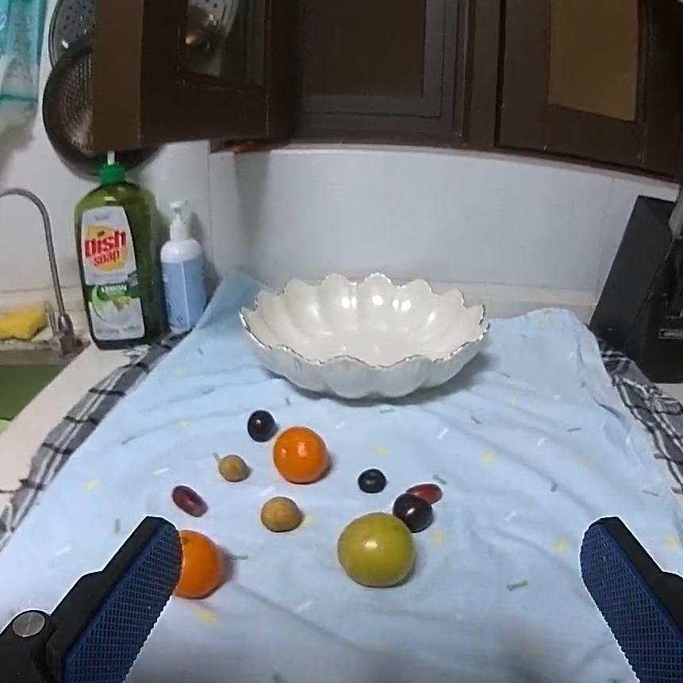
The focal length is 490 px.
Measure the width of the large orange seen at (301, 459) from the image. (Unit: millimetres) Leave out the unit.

44

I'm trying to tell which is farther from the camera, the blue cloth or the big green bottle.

big green bottle

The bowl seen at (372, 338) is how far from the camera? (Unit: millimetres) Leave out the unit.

636

